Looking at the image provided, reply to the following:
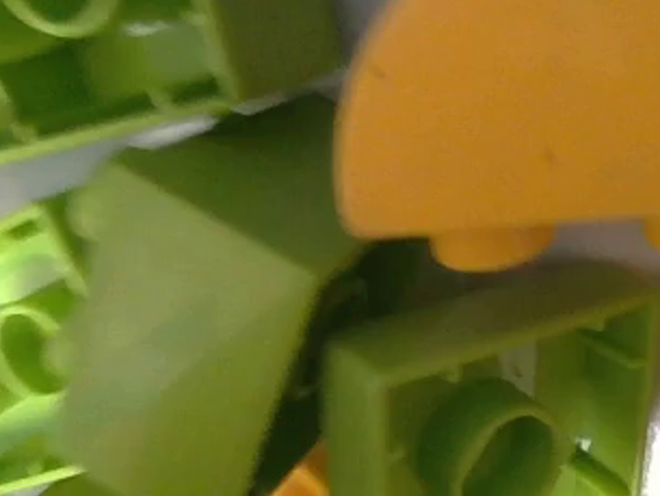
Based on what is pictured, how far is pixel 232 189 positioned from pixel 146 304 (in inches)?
0.46

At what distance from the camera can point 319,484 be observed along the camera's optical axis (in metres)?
0.10

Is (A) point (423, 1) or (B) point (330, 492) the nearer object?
(A) point (423, 1)

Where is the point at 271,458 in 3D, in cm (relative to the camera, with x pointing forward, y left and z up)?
(7.6, 0.5, -1.8)

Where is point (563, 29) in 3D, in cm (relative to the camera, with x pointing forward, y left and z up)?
(4.9, -1.4, 1.3)

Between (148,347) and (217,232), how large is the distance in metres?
0.01

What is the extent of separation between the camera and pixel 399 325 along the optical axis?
73 mm

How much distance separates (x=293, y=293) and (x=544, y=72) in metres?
0.03

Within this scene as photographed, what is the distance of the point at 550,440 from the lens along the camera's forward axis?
7.8cm

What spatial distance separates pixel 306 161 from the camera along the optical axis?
7.8 centimetres

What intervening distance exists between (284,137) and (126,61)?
0.072 feet

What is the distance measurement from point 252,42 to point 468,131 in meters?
0.03

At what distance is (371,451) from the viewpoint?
69 millimetres

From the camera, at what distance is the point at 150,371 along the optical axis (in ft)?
0.24

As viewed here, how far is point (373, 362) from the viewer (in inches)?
2.68

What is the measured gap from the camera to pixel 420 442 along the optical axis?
7.4 cm

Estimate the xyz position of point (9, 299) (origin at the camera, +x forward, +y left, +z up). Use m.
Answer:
(0.116, 0.041, -0.007)

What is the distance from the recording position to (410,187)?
57 millimetres

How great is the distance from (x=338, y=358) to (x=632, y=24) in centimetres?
3.6

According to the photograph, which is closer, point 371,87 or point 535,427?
point 371,87
